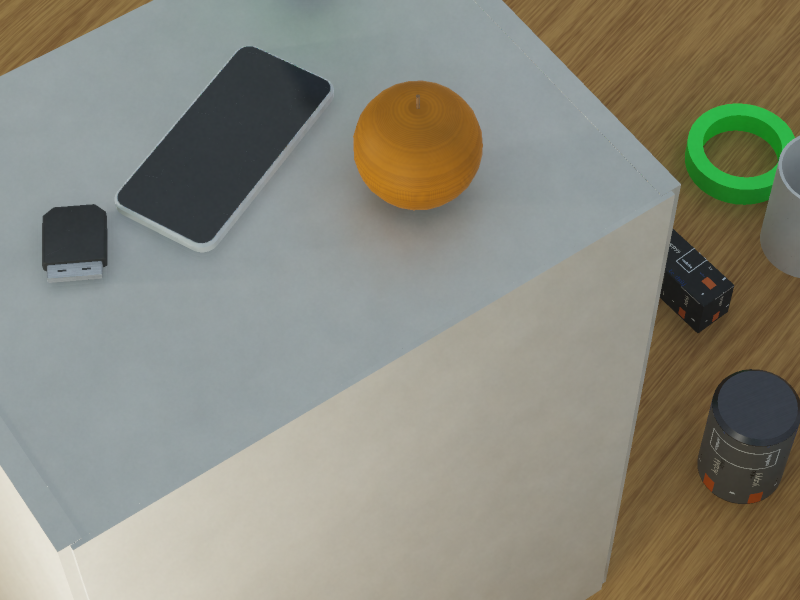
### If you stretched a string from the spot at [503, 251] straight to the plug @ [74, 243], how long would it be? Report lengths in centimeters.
25.3

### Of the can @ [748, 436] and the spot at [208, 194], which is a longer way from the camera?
can @ [748, 436]

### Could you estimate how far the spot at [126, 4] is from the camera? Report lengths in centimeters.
199.8

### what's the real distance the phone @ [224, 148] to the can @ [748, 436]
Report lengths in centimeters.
60.0

